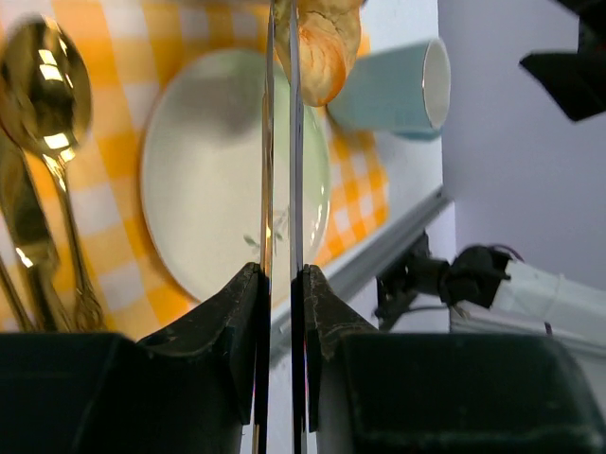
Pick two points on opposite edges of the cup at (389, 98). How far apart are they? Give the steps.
Real size ≈ 7.3 cm
Edges: (389, 51), (389, 130)
Size in the image = 130 - 51 = 79 px
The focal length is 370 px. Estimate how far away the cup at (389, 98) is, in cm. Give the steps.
Depth = focal length · real size / size in the image = 370 · 7.3 / 79 = 34.2 cm
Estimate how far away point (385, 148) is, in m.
0.527
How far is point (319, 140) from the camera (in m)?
0.378
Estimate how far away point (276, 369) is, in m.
0.373
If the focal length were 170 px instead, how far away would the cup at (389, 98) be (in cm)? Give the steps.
Depth = focal length · real size / size in the image = 170 · 7.3 / 79 = 15.7 cm
